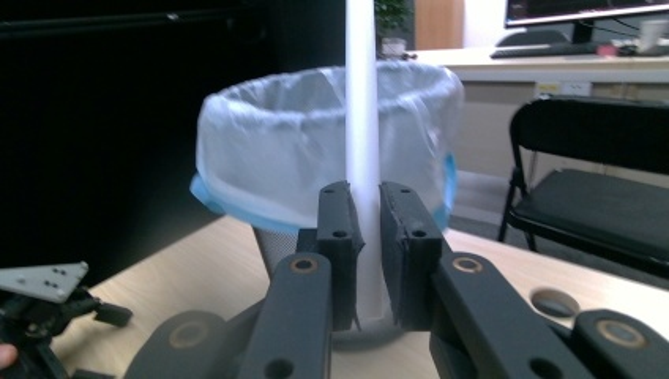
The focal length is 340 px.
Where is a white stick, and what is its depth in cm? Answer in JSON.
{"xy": [360, 45], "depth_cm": 14.1}
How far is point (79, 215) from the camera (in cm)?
116.1
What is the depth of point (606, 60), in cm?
117.3
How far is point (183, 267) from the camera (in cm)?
55.3
